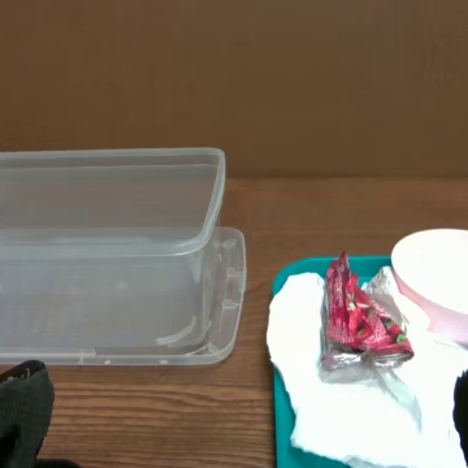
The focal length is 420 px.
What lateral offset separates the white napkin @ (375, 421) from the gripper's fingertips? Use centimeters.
That's 7.2 centimeters right.
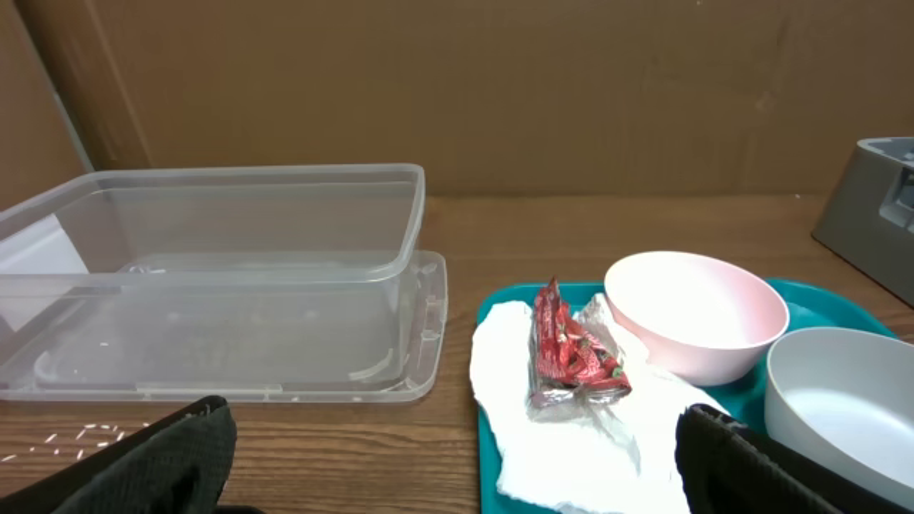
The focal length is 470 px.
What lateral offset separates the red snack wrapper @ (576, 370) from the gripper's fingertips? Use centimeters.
That's 7.7 centimeters right.
